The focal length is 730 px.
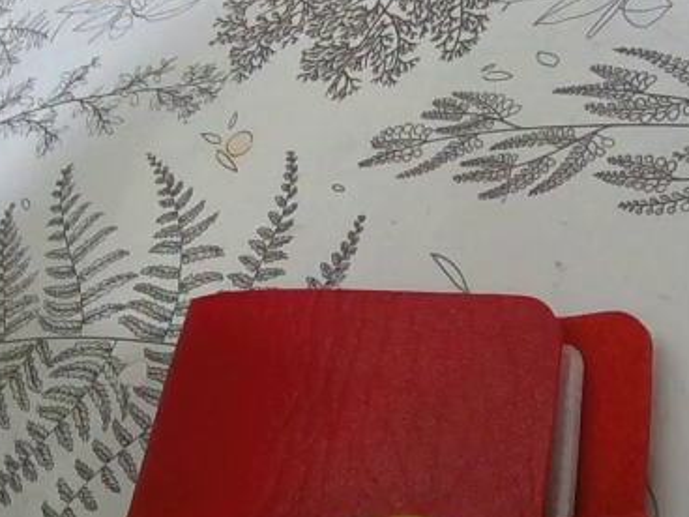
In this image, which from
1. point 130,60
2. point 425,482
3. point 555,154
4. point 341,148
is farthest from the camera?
point 130,60

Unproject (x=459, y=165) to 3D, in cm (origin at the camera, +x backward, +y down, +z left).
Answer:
(-12.8, -1.6, -2.0)

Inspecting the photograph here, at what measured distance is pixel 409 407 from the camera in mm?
100

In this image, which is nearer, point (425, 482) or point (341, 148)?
point (425, 482)

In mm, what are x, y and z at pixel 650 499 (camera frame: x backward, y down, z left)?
(-90, 31, -39)

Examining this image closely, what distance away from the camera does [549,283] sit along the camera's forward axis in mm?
110

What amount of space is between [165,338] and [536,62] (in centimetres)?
8.5

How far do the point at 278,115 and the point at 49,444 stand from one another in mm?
79

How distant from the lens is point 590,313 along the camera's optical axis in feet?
0.345

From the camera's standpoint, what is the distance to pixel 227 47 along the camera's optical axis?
0.173 m

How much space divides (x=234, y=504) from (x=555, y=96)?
0.280 ft

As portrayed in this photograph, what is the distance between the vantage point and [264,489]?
0.104 m

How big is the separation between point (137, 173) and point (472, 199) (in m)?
0.080

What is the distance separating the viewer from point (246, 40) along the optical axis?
0.171 metres

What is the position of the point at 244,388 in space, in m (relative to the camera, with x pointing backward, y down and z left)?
(-0.112, 0.020, 0.015)

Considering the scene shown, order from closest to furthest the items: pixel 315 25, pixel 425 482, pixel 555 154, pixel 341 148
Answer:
pixel 425 482, pixel 555 154, pixel 341 148, pixel 315 25

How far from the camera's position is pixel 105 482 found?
12.9 centimetres

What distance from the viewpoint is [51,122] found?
0.190 meters

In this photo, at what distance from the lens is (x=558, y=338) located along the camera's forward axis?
0.096 metres

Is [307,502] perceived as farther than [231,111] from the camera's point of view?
No

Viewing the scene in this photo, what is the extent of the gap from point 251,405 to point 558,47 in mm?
83

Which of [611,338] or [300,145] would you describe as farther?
[300,145]
